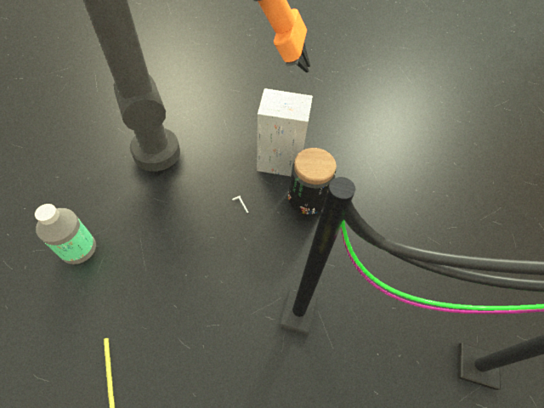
Question: State how much farther from the camera the spot at pixel (191, 102) is than the bottle seen at (65, 234).
Answer: 30.1 centimeters

Question: distance from camera to the box seen at (281, 130)?
Answer: 69.0 centimeters

Question: How far into the scene is the jar seen at (310, 180), counting from the camera?
Answer: 65.9 centimeters

Question: depth from camera for the spot at pixel (111, 2)
Answer: 51.2 centimeters

Question: Which is farther away in this picture, the spot at pixel (105, 73) or the spot at pixel (56, 239)?
Answer: the spot at pixel (105, 73)

Question: What's the distance from my viewpoint to the spot at pixel (518, 138)?
Answer: 88.9 centimeters

Question: How far does the bottle seen at (65, 234) sit from the spot at pixel (111, 2)?
Answer: 35.5 centimeters

Question: How far off is the jar seen at (310, 180) from the spot at pixel (105, 73)?
Answer: 63.3 centimeters

